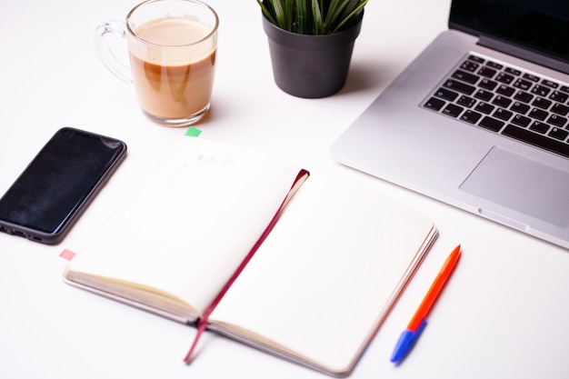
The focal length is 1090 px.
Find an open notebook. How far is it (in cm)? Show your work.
Pixel: (257, 254)
Endpoints: (96, 232), (410, 275)
Size in the image = sqrt((410 - 96)**2 + (275 - 232)**2) = 317 px
True size ~ 27.2 cm
Depth = focal length * true size / size in the image = 1090 * 27.2 / 317 = 93.5 cm
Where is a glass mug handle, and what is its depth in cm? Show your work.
Pixel: (108, 49)
Endpoints: (104, 23), (123, 81)
Size in the image = sqrt((123 - 104)**2 + (81 - 23)**2) = 61 px
True size ~ 6.1 cm
Depth = focal length * true size / size in the image = 1090 * 6.1 / 61 = 109.0 cm
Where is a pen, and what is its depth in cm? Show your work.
Pixel: (424, 309)
Endpoints: (394, 362), (459, 244)
Size in the image = sqrt((459 - 394)**2 + (362 - 244)**2) = 135 px
True size ~ 11.3 cm
Depth = focal length * true size / size in the image = 1090 * 11.3 / 135 = 91.2 cm
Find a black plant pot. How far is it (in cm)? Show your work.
Pixel: (311, 60)
Endpoints: (271, 59), (350, 60)
Size in the image = sqrt((350 - 271)**2 + (60 - 59)**2) = 79 px
True size ~ 8.0 cm
Depth = focal length * true size / size in the image = 1090 * 8.0 / 79 = 110.4 cm
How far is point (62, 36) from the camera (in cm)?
122.5
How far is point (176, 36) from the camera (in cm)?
106.3
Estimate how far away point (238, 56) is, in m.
1.204
